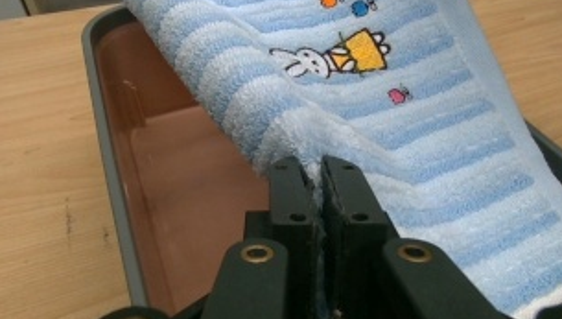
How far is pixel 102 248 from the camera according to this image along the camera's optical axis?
0.232 metres

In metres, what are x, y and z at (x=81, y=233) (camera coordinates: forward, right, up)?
(0.238, -0.121, -0.045)

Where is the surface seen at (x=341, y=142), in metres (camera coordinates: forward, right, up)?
(0.141, 0.021, 0.006)

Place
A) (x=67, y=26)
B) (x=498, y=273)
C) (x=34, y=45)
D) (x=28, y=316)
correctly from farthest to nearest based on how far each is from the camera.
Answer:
(x=67, y=26), (x=34, y=45), (x=28, y=316), (x=498, y=273)

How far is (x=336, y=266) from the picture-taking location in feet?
0.272

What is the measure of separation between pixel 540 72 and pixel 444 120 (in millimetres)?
300

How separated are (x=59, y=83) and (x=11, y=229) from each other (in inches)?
5.85

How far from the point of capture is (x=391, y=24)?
0.189 m

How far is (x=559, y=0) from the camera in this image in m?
0.520

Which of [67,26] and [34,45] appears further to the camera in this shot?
[67,26]

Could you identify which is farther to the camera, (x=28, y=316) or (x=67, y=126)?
(x=67, y=126)

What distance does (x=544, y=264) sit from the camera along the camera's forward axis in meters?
0.142

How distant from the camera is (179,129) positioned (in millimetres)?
303

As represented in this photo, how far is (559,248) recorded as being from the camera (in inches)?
5.72

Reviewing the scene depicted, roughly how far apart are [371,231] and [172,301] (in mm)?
163

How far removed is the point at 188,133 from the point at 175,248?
0.099 meters

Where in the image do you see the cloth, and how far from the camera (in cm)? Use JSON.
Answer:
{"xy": [332, 129], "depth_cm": 14.1}

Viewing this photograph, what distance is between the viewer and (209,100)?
0.139 m
